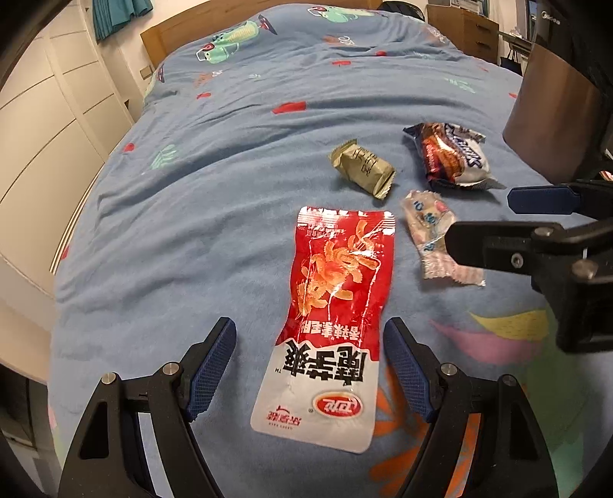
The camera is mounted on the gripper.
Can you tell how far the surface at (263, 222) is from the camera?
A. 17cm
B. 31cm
A

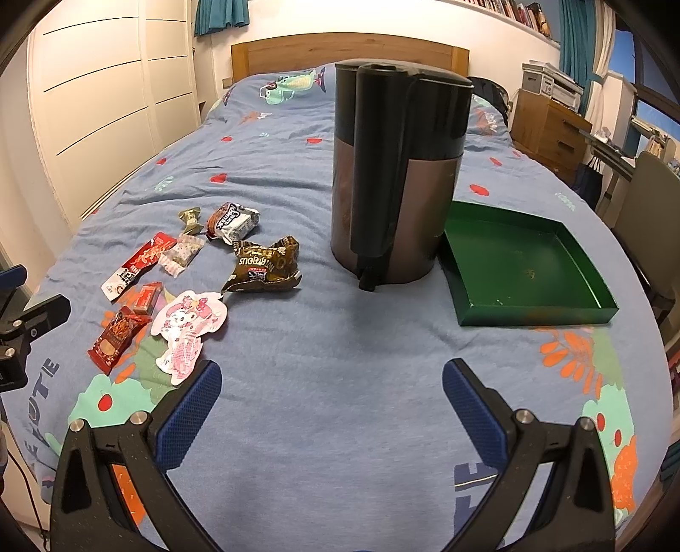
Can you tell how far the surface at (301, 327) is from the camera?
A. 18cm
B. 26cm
B

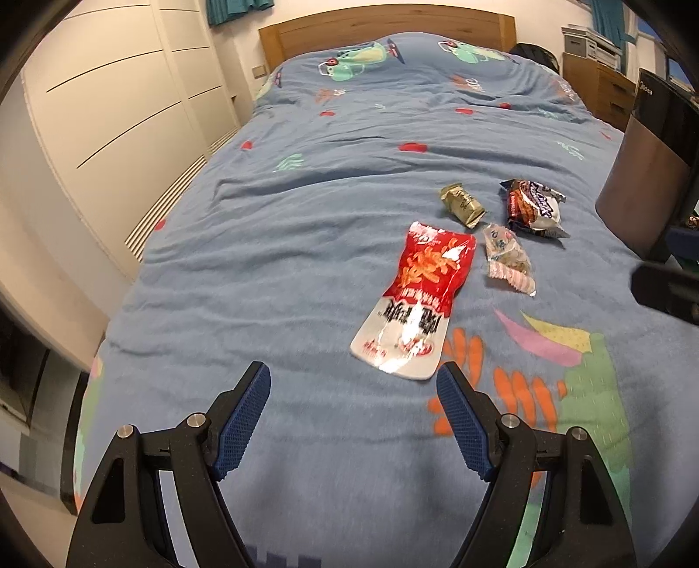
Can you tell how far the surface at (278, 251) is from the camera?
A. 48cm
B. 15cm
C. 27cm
C

